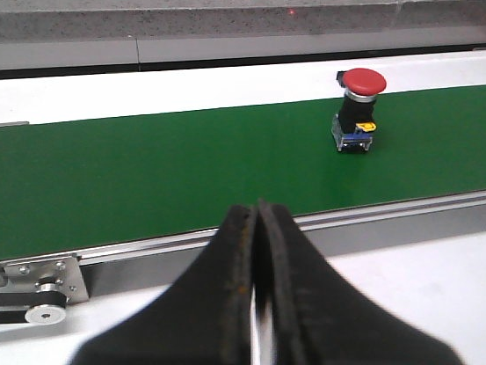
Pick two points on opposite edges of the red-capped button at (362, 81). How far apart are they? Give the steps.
Real size: about 3.7 cm
Edges: (343, 81), (386, 81)
Apparent size = 386 - 343 = 43 px
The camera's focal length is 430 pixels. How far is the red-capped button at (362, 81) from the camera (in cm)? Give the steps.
Distance from the camera = focal length * real size / apparent size = 430 * 3.7 / 43 = 37.0 cm
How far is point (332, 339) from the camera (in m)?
0.058
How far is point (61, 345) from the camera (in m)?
0.336
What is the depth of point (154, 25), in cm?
56.3
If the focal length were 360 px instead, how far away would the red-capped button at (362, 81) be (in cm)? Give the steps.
Distance from the camera = focal length * real size / apparent size = 360 * 3.7 / 43 = 31.0 cm
